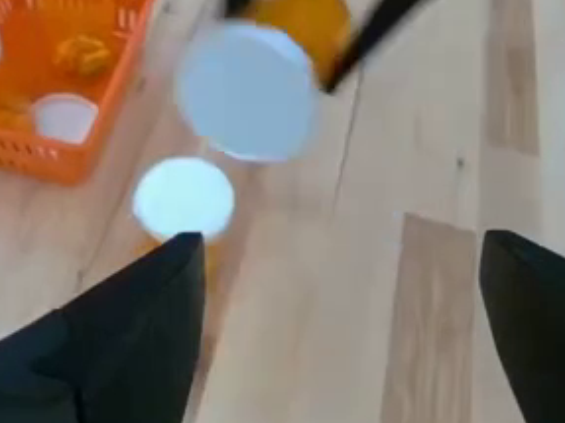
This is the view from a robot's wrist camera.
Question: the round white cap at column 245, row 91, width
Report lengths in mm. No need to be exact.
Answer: About 44 millimeters

